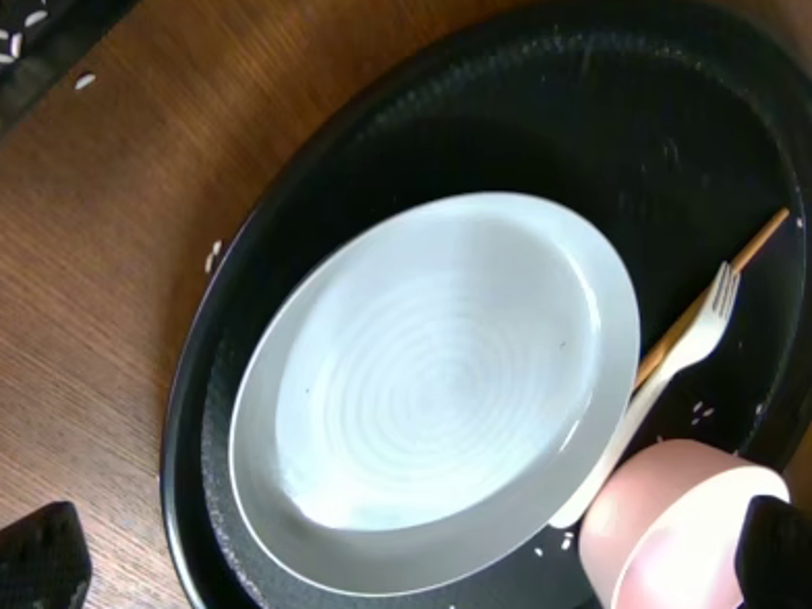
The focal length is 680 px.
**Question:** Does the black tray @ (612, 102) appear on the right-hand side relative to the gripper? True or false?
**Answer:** True

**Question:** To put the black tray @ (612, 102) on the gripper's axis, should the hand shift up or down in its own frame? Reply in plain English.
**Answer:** In the gripper frame, the vertical direction toward the black tray @ (612, 102) is up.

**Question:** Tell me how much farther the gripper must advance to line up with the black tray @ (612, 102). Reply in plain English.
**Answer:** Ignoring sideways offset, the black tray @ (612, 102) is ahead of the fingertips along the tool axis by 21.0 cm.

